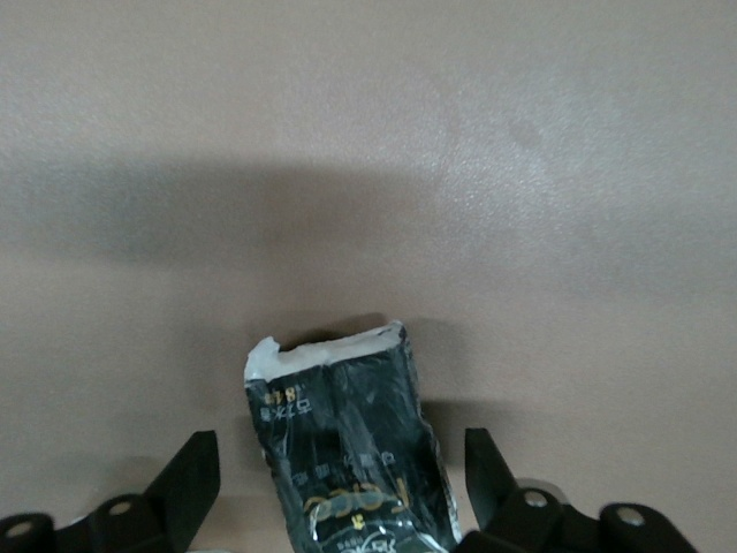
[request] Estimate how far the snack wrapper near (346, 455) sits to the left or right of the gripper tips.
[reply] It's 0.3 centimeters to the right.
